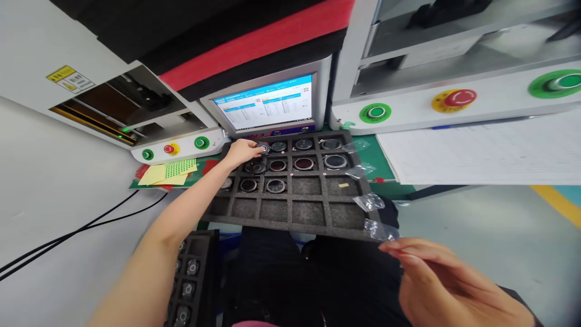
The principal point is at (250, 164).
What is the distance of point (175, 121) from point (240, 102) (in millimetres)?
337

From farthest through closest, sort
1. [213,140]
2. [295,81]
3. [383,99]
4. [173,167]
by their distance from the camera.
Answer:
[173,167], [213,140], [383,99], [295,81]

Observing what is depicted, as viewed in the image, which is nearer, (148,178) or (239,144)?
(239,144)

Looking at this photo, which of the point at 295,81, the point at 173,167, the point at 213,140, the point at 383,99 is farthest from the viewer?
the point at 173,167

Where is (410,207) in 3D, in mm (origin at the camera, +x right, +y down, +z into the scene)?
(853, 308, 775)

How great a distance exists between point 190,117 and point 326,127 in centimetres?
46.9

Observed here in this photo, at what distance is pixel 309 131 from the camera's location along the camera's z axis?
0.411 meters

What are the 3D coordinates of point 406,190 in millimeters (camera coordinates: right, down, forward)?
(771, 172, 716)

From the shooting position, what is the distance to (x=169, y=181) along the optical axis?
51.2 cm

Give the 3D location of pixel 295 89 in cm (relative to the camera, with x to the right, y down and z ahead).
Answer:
(9.5, -20.6, 30.2)

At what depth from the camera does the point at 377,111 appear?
1.062ft

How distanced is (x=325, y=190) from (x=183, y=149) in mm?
477

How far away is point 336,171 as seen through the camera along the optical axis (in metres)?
0.312

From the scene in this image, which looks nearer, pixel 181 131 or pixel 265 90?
pixel 265 90

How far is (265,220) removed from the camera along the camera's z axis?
0.301m

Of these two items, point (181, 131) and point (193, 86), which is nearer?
point (193, 86)

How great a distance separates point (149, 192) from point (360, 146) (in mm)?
865

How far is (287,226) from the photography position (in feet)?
0.916

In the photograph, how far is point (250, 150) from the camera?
32.5 cm

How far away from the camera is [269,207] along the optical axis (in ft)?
1.074

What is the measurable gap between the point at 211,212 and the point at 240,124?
0.328 metres

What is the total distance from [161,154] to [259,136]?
1.257 feet

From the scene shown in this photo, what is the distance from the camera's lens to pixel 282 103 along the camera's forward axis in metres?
0.341
